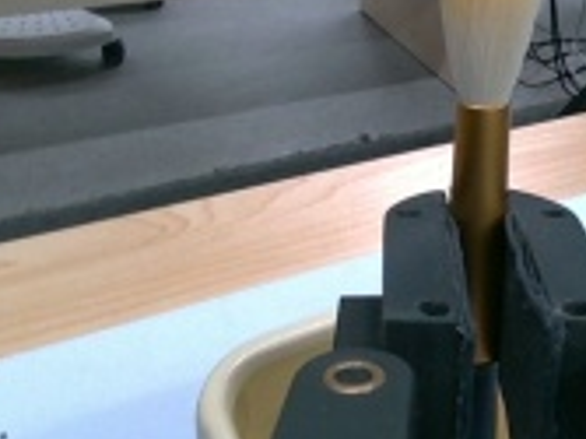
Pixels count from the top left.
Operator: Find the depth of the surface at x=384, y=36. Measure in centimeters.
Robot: Maybe 190.6 centimeters.
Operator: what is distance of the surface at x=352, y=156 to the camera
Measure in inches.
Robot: About 57.4 inches.
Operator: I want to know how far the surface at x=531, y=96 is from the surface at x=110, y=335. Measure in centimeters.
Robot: About 152.5 centimeters, straight-line.
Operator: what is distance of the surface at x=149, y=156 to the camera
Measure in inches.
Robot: That's 57.7 inches.
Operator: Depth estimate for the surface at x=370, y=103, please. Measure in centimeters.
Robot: The surface at x=370, y=103 sits about 162.8 centimeters away.
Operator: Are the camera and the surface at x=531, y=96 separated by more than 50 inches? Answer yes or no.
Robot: Yes.
